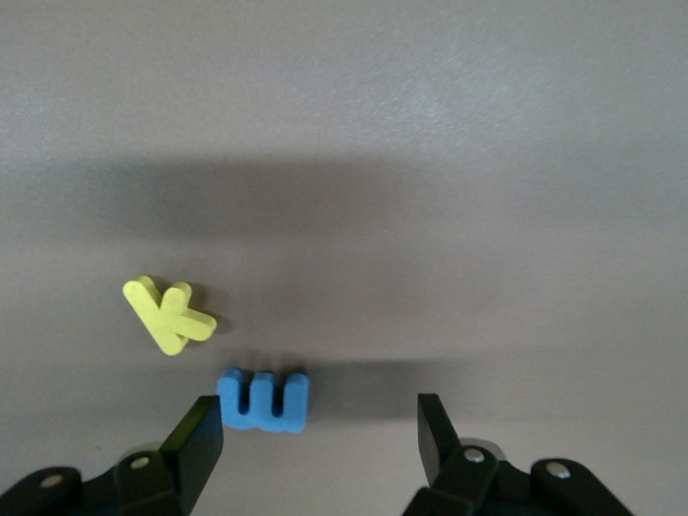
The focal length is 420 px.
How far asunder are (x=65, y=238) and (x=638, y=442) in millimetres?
253

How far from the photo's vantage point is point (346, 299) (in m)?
0.17

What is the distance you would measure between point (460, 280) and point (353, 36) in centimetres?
9.7

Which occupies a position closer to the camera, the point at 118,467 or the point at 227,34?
the point at 118,467

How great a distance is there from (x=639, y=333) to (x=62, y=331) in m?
0.23

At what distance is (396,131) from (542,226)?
0.07 m

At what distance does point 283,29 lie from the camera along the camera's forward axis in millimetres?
141

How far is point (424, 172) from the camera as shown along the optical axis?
0.15m

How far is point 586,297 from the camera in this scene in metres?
0.17

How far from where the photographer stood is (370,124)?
14.8 centimetres

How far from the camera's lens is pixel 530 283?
0.535ft

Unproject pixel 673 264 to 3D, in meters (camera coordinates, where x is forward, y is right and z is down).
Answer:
(0.161, 0.128, 0.002)

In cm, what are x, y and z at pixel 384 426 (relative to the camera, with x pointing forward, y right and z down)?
(17.9, 1.6, 7.2)

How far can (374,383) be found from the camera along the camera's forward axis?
0.17m

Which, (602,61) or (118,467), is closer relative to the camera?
(118,467)

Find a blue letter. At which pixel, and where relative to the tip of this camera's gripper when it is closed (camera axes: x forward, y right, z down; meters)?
(262, 400), offset (0.003, -0.023, -0.003)

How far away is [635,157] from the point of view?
5.96 inches

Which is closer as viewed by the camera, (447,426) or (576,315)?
(447,426)
